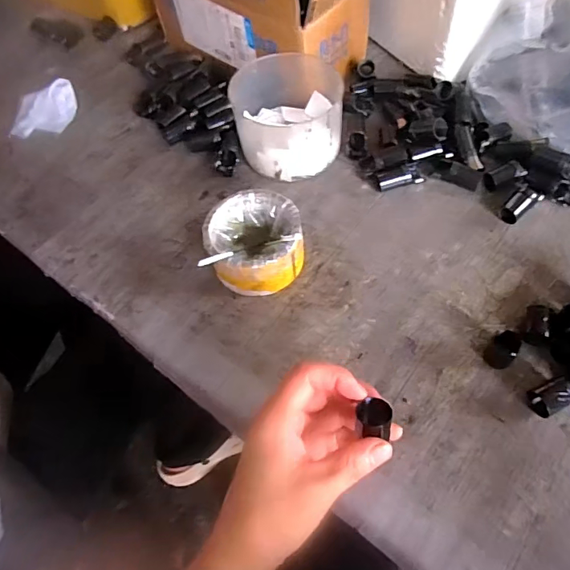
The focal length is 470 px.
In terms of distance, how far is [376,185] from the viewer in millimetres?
476

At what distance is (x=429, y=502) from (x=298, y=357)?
148 mm

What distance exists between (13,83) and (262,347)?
509 mm

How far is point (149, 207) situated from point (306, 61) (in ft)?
0.753

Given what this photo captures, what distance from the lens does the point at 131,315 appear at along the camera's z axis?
43.0 cm

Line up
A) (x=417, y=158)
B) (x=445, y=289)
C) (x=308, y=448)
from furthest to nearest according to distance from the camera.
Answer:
(x=417, y=158) → (x=445, y=289) → (x=308, y=448)

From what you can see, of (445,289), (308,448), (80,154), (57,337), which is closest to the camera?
(308,448)

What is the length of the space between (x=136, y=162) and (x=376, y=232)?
28.7 cm

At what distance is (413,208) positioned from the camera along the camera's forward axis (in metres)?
0.465

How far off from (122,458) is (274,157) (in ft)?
2.758

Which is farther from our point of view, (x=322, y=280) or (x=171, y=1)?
(x=171, y=1)

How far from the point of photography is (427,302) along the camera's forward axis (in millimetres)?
410

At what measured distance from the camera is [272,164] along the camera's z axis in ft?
1.583

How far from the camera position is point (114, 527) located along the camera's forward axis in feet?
3.457

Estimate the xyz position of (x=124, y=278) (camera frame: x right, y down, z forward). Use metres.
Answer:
(-0.152, -0.007, 0.456)

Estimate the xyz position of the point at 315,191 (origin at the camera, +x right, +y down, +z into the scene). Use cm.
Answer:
(3.3, -9.9, 48.8)

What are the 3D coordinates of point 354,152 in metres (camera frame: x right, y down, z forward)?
(0.077, -0.146, 0.504)

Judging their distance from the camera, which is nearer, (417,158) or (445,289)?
(445,289)

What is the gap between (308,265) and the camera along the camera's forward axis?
441 millimetres

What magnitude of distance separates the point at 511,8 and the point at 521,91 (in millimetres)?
100

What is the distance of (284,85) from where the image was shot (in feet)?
1.721

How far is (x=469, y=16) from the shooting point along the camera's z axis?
481 millimetres

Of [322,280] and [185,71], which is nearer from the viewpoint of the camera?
[322,280]
